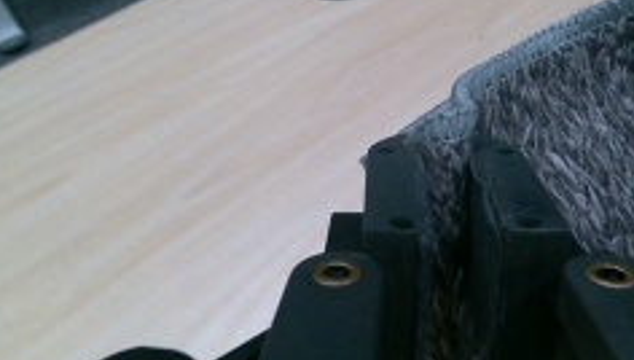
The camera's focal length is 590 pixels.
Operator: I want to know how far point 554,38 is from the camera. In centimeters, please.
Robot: That's 10 cm.
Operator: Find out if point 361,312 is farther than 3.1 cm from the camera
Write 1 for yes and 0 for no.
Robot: 1
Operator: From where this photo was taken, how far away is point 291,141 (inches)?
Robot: Around 11 in.
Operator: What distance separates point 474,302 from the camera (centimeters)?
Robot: Roughly 8 cm.
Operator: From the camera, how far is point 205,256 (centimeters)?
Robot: About 25 cm.
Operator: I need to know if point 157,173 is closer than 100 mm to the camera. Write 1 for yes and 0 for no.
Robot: 0
